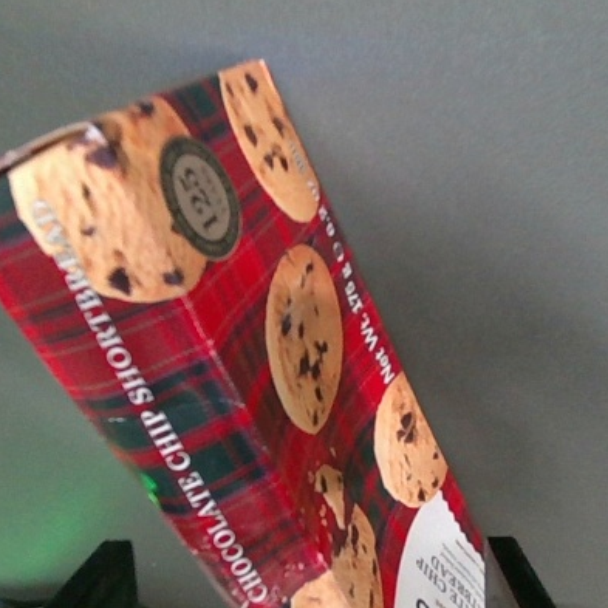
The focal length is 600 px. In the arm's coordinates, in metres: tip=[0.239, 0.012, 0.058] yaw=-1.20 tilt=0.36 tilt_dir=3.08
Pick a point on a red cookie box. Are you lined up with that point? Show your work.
Red cookie box: pixel (204, 356)
Spot straight below the gripper: (305, 540)
Error right in the picture ≈ -0.011 m
Error up in the picture ≈ 0.070 m
Picture right, in the arm's axes = (cos(yaw), sin(yaw)) = (cos(-1.20), sin(-1.20)) = (0.362, -0.932)
Picture up, in the arm's axes = (-sin(yaw), cos(yaw)) = (0.932, 0.362)
Move = error right × picture right + error up × picture up = -0.011 × (0.362, -0.932) + 0.070 × (0.932, 0.362) = (0.061, 0.036) m
Goal = tip + move = (0.239, 0.012) + (0.061, 0.036) = (0.300, 0.048) m
Distance to move = √(0.061² + 0.036²) = 0.071 m
Lined up (within 0.02 m)? 0.071 ≥ 0.02, so no
